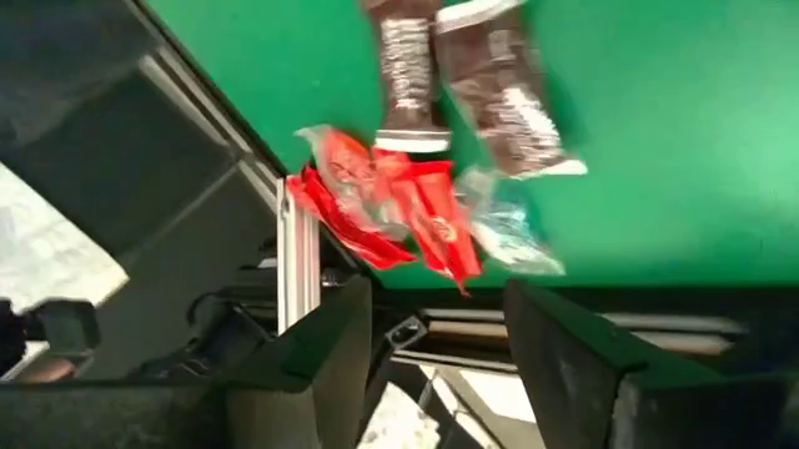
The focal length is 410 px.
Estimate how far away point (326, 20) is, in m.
0.159
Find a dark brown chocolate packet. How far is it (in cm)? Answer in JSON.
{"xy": [487, 64], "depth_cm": 13.3}
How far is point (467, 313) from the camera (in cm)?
24.2
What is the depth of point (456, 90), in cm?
14.3
